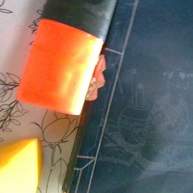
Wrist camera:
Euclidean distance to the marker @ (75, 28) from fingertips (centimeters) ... 5
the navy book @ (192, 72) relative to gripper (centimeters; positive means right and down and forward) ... (4, -2, 4)
